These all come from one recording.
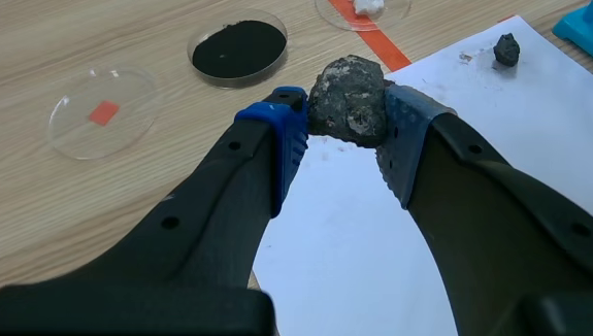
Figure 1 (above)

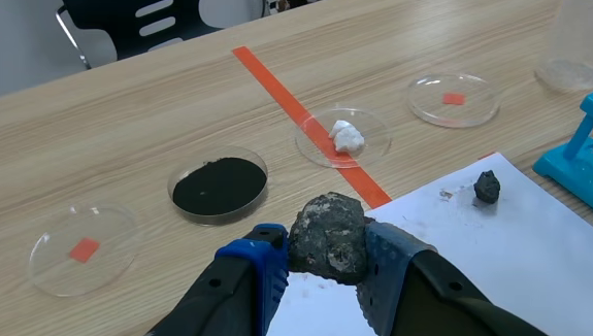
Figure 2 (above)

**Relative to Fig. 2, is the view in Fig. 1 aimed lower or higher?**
lower

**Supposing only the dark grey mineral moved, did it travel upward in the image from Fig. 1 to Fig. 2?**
no

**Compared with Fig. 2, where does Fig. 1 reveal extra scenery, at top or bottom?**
bottom

